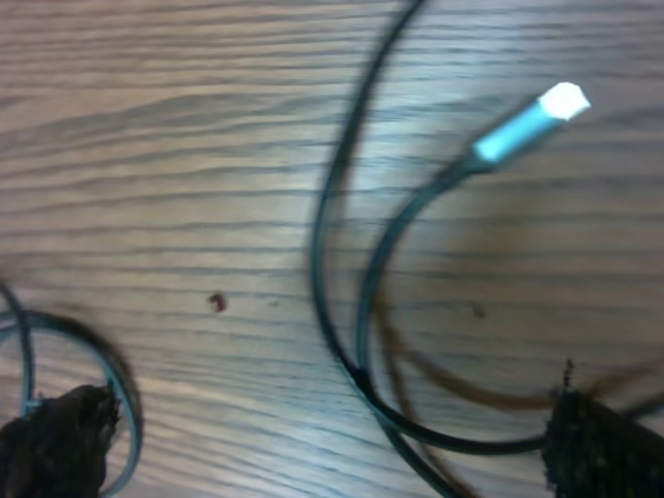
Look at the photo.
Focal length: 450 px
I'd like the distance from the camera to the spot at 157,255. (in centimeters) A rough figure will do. 18 centimeters.
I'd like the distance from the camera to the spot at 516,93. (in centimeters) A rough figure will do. 14 centimeters.
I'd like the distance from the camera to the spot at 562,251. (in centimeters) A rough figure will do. 14 centimeters.
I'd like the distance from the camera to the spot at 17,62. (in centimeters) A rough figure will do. 18 centimeters.
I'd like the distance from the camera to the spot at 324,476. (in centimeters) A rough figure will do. 18 centimeters.
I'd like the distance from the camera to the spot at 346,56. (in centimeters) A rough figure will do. 15 centimeters.
